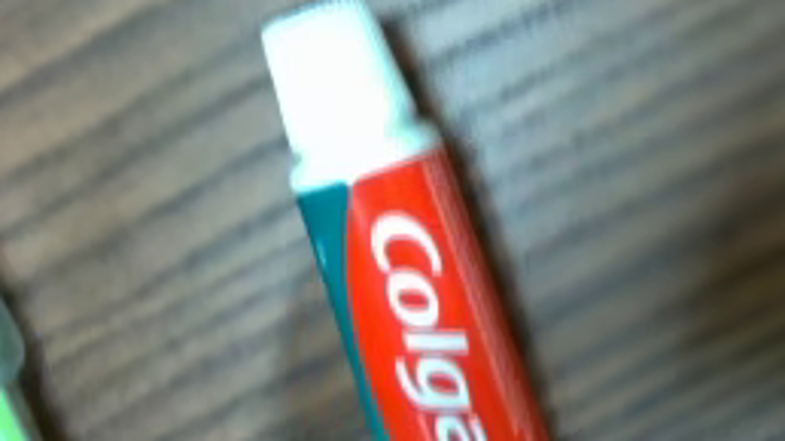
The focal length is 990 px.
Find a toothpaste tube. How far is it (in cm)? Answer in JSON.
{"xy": [436, 409], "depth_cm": 13.0}
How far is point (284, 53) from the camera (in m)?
0.131
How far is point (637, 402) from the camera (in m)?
0.145
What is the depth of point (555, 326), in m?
0.146
